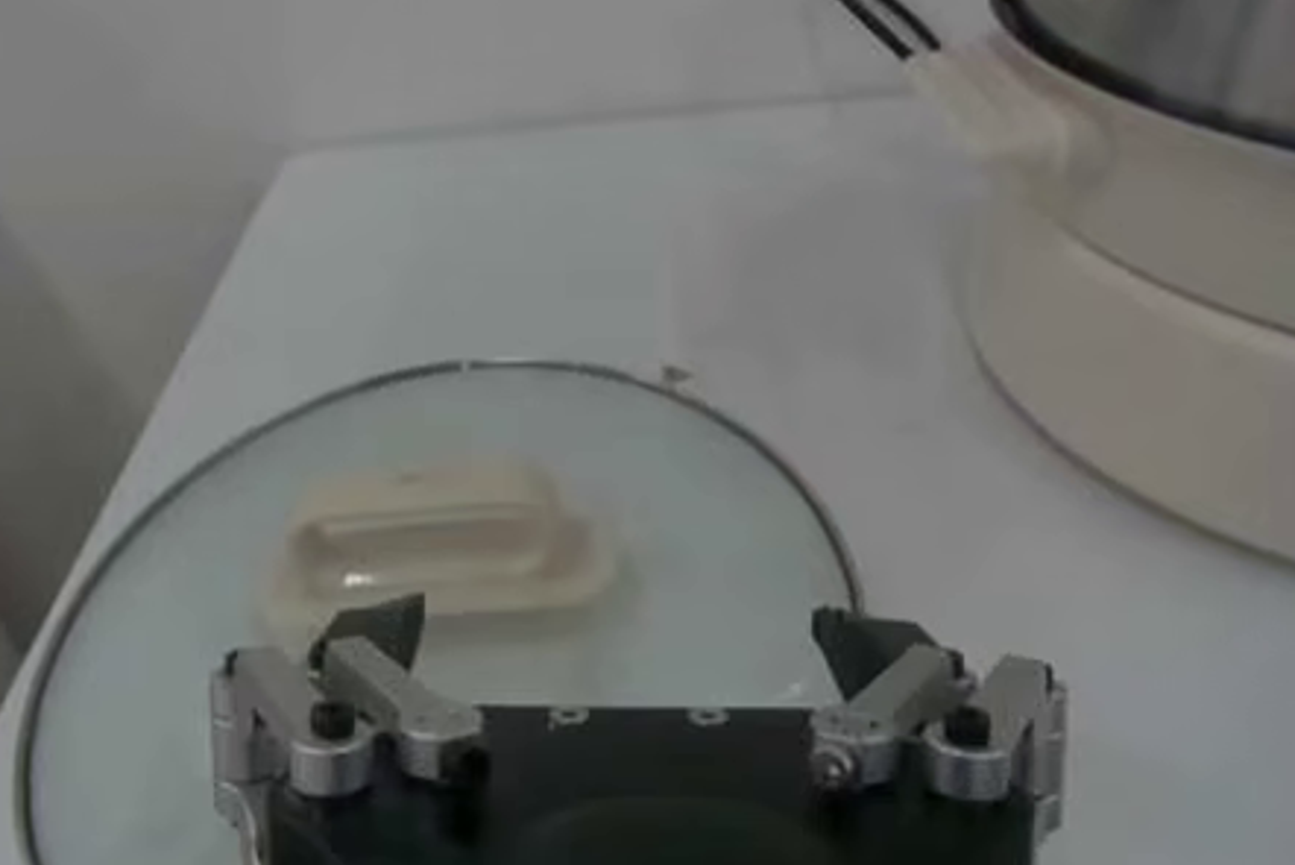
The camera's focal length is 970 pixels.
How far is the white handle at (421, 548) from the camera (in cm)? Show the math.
Actual size ≈ 10.5 cm
Edges: (275, 572), (587, 521)
Size in the image = sqrt((587 - 275)^2 + (572 - 521)^2) = 316 px
Depth = focal length * actual size / size in the image = 970 * 10.5 / 316 = 32.2 cm
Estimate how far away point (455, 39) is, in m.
0.615
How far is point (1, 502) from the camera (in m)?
0.846
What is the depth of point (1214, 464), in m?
0.325
